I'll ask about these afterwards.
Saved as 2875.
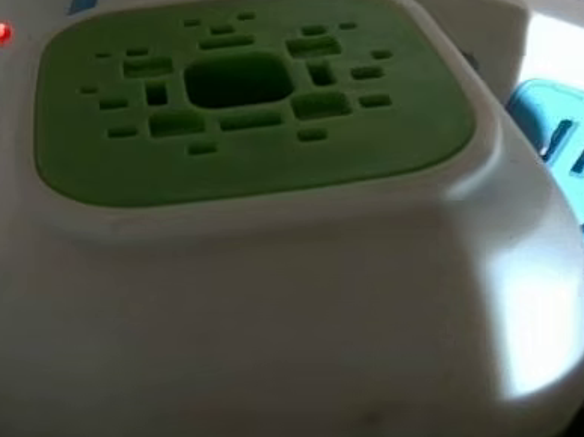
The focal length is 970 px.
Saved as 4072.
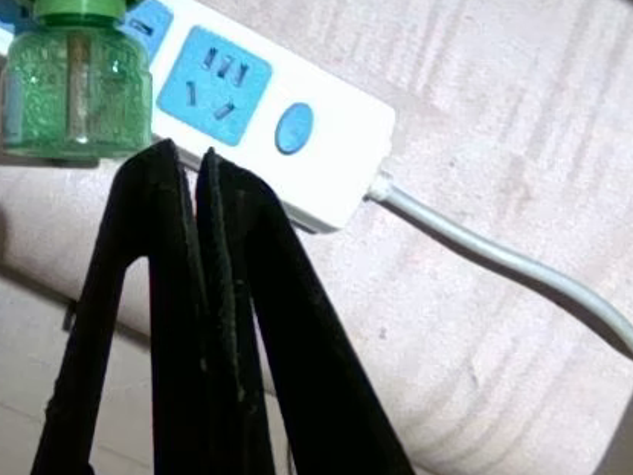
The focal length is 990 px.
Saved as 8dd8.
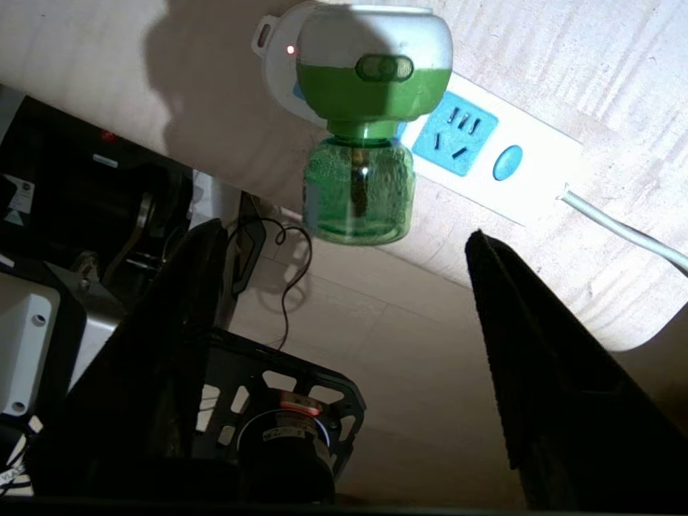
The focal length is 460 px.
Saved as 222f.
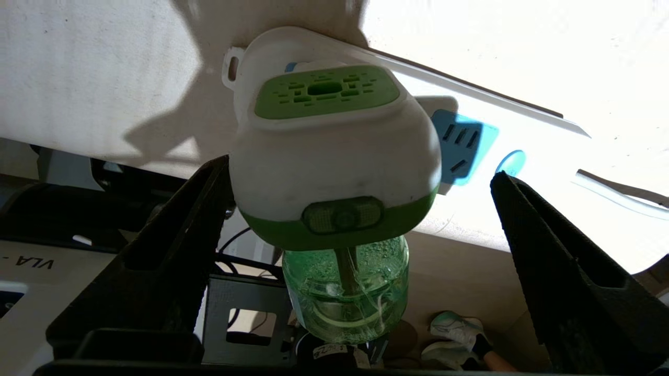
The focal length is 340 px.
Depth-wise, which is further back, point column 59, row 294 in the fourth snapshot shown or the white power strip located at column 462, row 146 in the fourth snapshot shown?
Point column 59, row 294 in the fourth snapshot shown
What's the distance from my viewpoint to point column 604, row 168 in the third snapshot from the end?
18 inches
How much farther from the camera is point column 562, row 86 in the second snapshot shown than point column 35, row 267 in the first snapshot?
15 inches
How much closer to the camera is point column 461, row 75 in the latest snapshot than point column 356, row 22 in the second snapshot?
9 inches
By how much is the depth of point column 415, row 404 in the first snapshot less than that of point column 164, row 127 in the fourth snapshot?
4 inches
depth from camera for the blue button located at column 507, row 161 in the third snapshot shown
10 inches
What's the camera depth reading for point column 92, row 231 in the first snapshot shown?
3 inches
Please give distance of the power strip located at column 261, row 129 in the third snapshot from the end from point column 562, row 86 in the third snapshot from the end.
6 inches
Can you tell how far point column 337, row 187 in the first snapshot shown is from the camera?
3 inches
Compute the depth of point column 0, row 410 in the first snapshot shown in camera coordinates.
3 inches
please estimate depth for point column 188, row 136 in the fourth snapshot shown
8 inches
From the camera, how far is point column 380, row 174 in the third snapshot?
7 inches
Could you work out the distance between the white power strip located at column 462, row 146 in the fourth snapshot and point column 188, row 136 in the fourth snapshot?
6 inches
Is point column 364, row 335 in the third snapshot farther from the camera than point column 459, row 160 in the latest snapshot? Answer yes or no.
Yes
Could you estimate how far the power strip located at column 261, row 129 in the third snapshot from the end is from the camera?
15 inches
